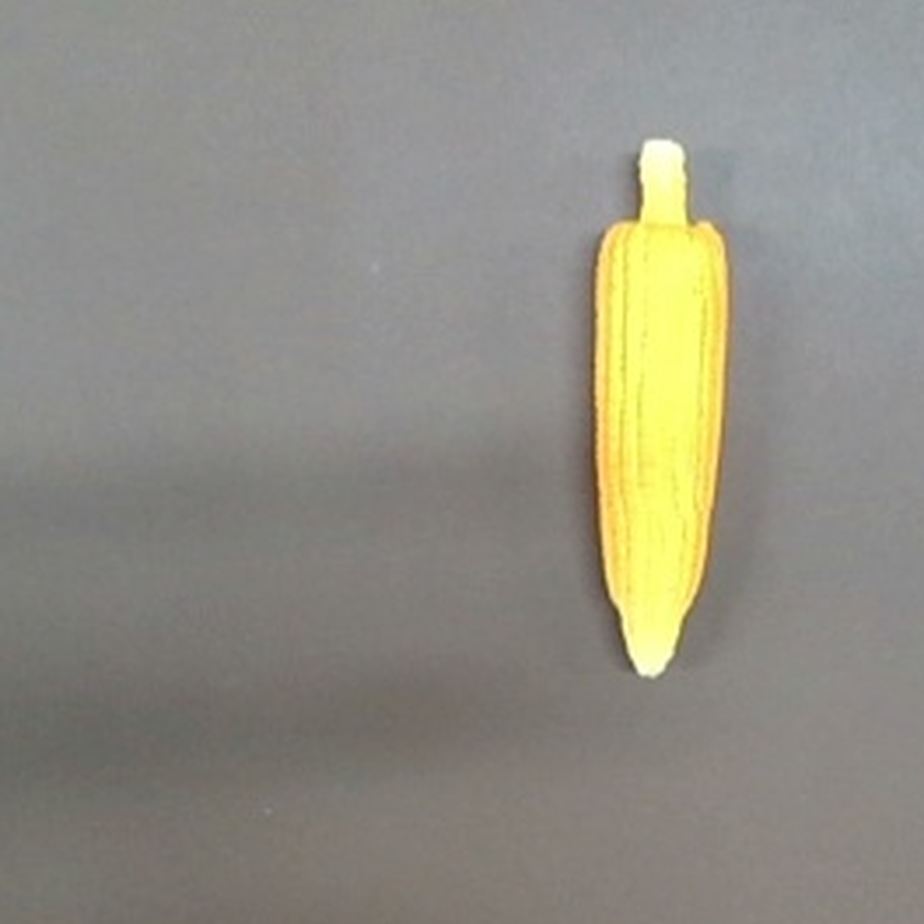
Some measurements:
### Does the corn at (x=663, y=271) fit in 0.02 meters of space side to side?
nope

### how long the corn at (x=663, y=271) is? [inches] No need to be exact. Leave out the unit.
8

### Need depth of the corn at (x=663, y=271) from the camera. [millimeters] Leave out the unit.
510

